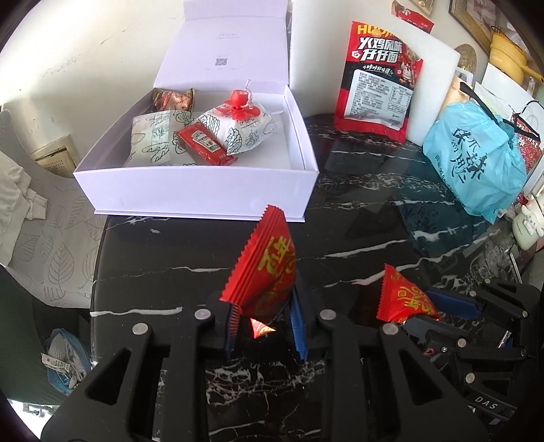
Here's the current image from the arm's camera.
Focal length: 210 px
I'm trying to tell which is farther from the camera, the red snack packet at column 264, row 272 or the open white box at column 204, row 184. the open white box
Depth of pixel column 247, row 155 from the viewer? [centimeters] 23.9 cm
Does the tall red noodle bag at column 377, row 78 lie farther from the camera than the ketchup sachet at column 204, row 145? yes
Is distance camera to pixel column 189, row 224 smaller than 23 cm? yes
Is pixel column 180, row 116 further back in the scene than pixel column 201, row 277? yes
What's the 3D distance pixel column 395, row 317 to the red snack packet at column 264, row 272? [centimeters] 9.9 cm
